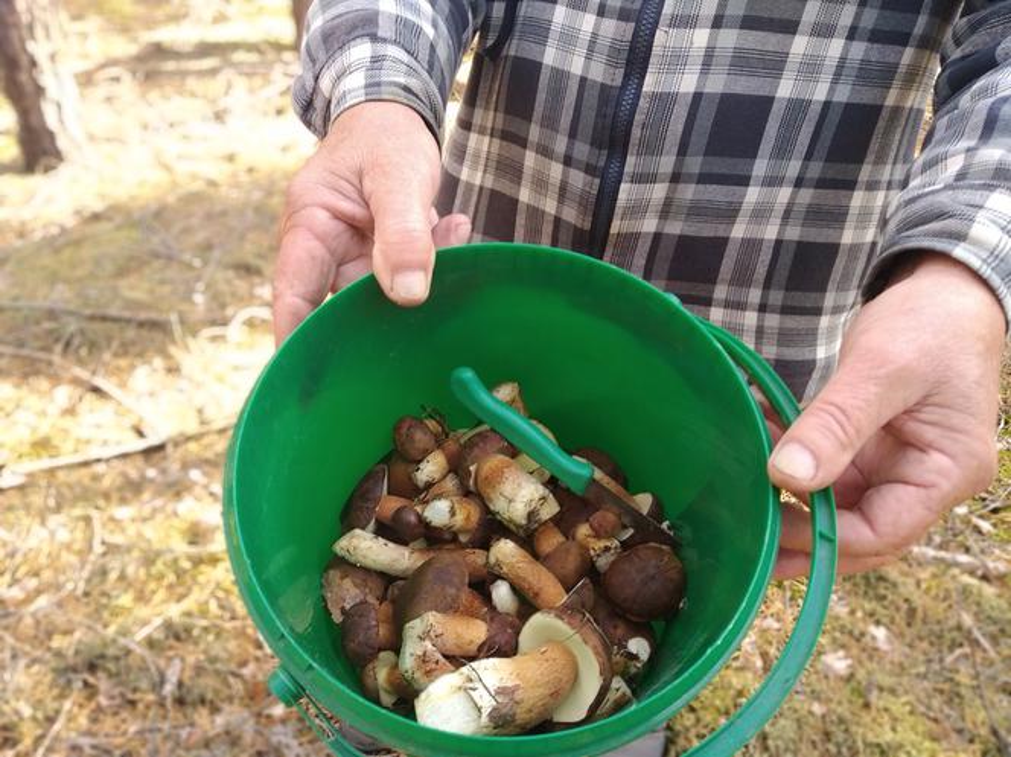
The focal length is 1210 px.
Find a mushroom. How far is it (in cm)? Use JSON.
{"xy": [500, 693], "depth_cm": 62.1}
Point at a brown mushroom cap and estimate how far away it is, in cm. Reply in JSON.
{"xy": [646, 582], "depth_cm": 67.9}
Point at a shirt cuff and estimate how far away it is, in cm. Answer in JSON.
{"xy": [367, 86], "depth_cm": 73.3}
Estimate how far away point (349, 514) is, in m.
0.745
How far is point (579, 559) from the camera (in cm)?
71.6
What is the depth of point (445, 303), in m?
0.734
